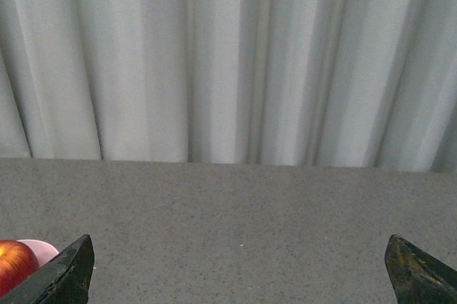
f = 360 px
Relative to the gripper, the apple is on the left.
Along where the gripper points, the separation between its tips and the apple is 18.6 cm.
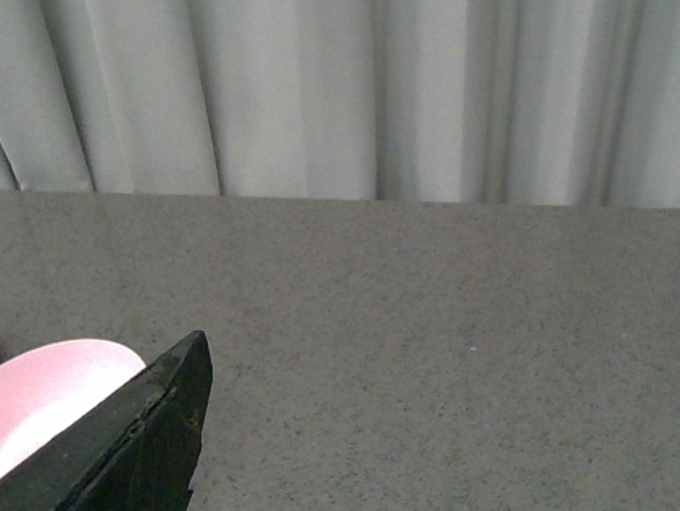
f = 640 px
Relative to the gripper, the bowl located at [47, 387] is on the left.
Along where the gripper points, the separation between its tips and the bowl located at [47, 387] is 24.2 cm.
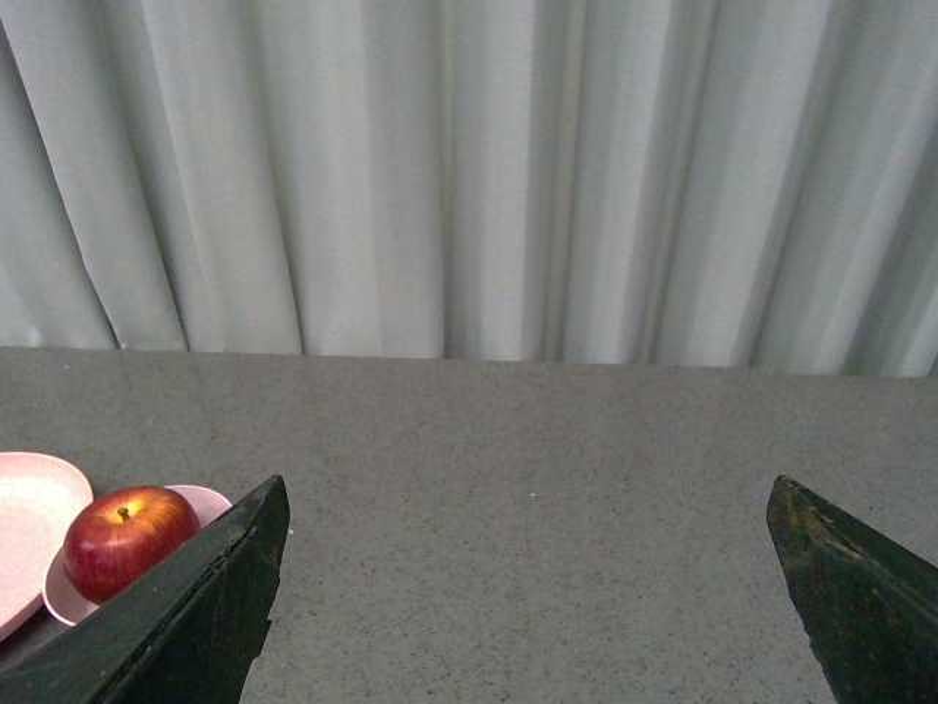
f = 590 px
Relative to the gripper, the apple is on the left.
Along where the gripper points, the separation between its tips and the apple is 18.2 cm.
